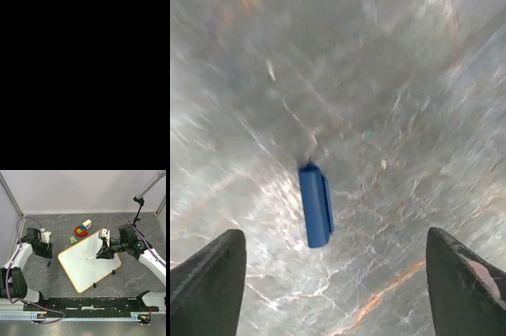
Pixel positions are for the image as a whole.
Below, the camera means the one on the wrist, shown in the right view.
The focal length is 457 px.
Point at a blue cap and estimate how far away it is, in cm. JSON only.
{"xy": [315, 204], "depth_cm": 22.9}
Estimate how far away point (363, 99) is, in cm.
21.6
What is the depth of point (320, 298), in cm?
25.6
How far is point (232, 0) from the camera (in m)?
0.193
